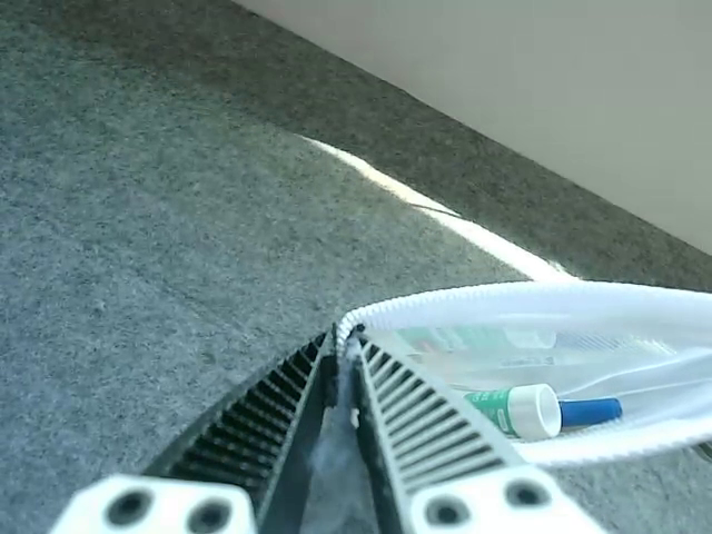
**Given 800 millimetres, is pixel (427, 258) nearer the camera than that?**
Yes

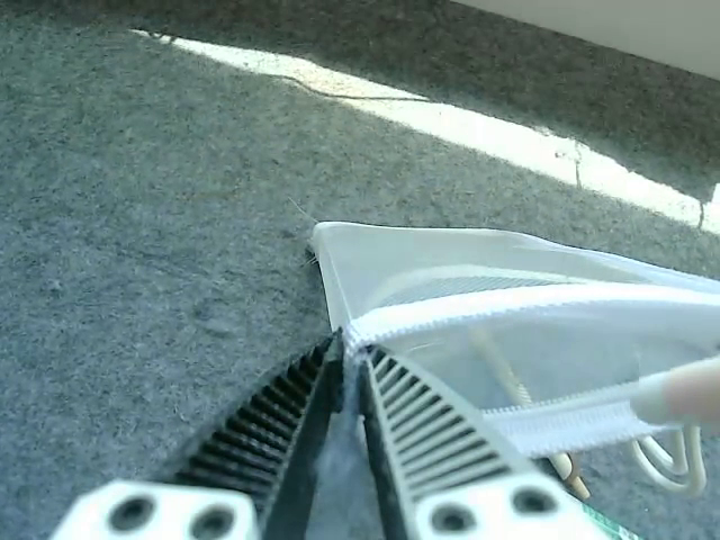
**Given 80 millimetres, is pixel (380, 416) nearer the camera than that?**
No

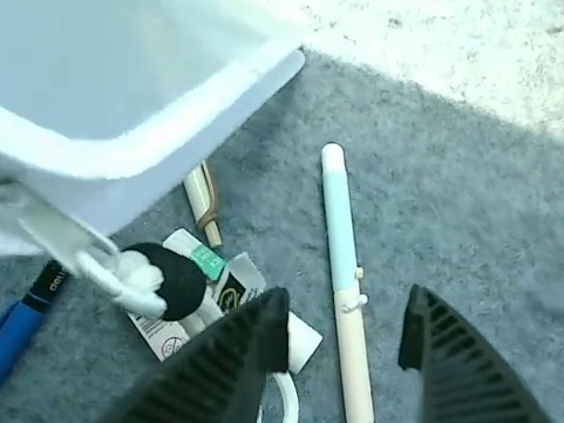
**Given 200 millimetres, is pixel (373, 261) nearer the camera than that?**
No

